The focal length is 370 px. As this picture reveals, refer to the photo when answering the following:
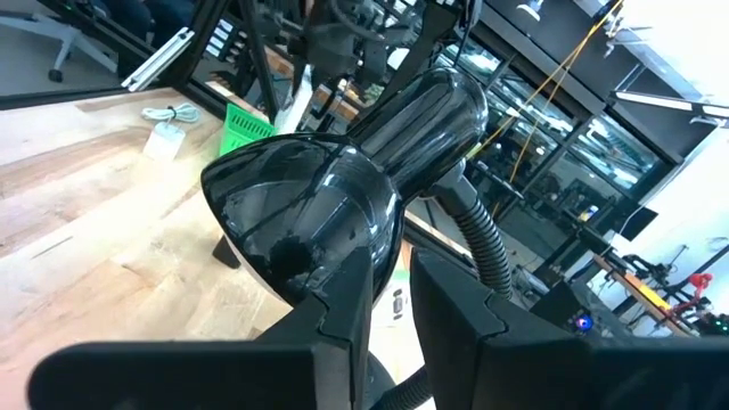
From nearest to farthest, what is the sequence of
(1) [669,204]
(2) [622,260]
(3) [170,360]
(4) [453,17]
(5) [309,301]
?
(3) [170,360] < (5) [309,301] < (4) [453,17] < (2) [622,260] < (1) [669,204]

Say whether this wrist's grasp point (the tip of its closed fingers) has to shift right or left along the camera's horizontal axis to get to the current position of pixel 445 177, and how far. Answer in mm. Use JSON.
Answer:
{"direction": "right", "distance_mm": 39}

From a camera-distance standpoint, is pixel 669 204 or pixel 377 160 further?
pixel 669 204

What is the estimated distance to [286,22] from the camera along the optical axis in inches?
17.93

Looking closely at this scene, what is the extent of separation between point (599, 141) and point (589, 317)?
2113 mm

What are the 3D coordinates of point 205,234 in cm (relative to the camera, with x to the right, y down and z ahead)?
(-17.2, 3.5, 40.4)

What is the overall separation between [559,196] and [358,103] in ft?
11.485

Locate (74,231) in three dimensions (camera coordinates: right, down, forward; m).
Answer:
(-0.240, 0.025, 0.306)

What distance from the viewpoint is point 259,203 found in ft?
0.613

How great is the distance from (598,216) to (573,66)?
5.366 feet

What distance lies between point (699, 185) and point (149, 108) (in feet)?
16.562

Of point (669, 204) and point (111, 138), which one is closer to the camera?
point (111, 138)

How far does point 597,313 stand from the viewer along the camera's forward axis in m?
3.124

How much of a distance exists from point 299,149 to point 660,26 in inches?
182.77

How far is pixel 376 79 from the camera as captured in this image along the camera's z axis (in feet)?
1.756

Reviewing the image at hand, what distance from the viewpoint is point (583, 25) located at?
384.9 centimetres

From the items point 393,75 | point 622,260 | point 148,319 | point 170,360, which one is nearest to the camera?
point 170,360

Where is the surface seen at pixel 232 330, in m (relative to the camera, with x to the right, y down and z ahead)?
(-0.114, 0.113, 0.323)

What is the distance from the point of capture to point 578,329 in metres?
3.098

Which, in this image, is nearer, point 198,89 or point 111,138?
point 111,138

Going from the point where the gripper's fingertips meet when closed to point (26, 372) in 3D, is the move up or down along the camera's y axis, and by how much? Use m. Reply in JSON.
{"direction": "down", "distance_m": 0.081}

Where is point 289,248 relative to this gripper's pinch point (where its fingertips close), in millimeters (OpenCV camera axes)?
(-47, 5, 76)

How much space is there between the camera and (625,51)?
3.845 metres

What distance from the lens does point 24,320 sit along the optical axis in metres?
0.234

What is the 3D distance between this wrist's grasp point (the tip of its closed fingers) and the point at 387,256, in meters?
0.092

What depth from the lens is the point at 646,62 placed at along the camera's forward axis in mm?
3814

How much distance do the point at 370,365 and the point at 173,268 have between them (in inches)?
7.97
